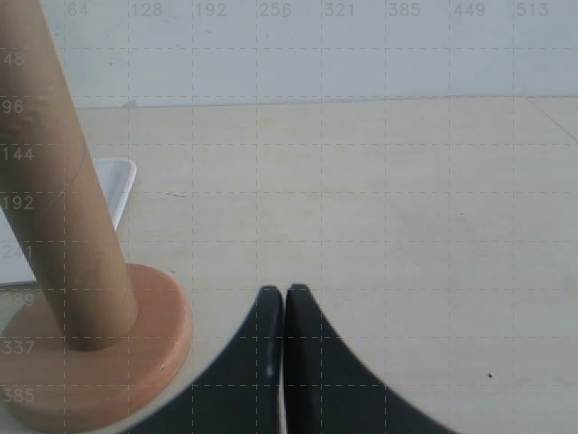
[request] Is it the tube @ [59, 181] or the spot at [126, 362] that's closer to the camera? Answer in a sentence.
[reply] The tube @ [59, 181] is closer.
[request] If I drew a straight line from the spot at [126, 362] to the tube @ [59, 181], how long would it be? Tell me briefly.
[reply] Just about 12.6 centimetres.
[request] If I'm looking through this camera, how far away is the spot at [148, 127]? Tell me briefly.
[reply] 61.2 centimetres, roughly.
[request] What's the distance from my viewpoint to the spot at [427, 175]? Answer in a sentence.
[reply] It's roughly 48.7 centimetres from the lens.
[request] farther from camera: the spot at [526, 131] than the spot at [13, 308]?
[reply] yep
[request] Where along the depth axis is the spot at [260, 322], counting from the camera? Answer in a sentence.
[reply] It's 9.4 centimetres away.
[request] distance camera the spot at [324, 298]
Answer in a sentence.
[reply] Its depth is about 34.8 centimetres.
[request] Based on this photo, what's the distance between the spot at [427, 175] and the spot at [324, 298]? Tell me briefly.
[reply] About 21.2 centimetres apart.
